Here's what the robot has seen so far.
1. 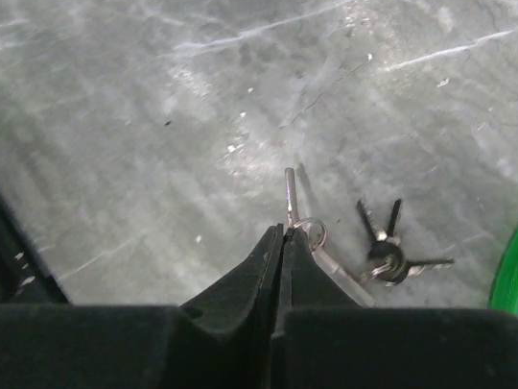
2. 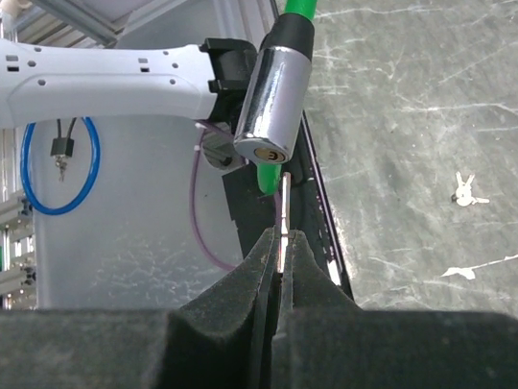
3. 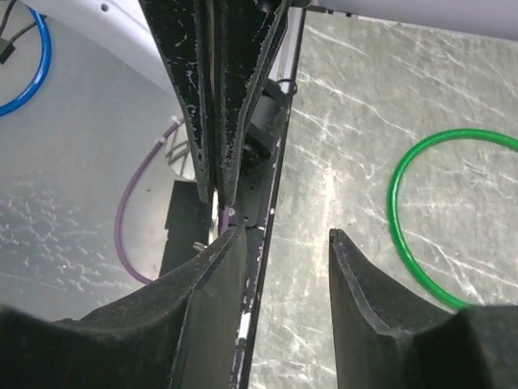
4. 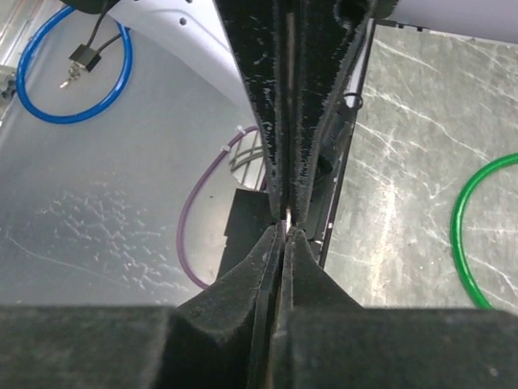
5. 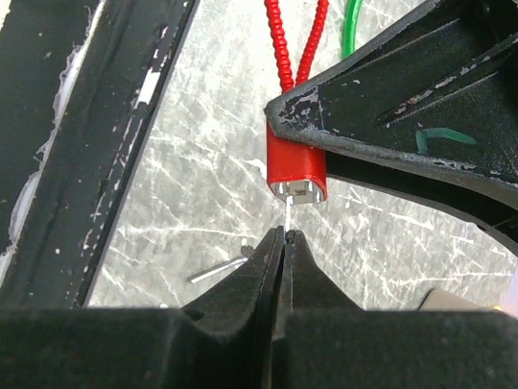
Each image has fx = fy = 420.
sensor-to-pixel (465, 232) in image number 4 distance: 50.6 centimetres
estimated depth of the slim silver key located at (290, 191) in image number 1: 17.6 centimetres
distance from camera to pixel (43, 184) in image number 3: 56.3 centimetres
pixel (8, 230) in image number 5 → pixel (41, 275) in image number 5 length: 5.1 centimetres
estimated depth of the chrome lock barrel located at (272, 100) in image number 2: 14.5 centimetres
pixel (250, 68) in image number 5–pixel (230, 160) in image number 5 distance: 9.5 centimetres
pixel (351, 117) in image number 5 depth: 13.0 centimetres
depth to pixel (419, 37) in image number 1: 15.0 centimetres
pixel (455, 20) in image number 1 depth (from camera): 14.5 centimetres
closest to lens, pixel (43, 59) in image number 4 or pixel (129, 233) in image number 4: Pixel (129, 233) in image number 4
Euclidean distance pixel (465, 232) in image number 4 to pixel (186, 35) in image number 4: 40.2 centimetres
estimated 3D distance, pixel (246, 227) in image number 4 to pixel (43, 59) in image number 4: 42.8 centimetres
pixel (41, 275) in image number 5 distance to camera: 38.4 centimetres
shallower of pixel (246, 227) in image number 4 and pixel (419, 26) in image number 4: Pixel (246, 227) in image number 4
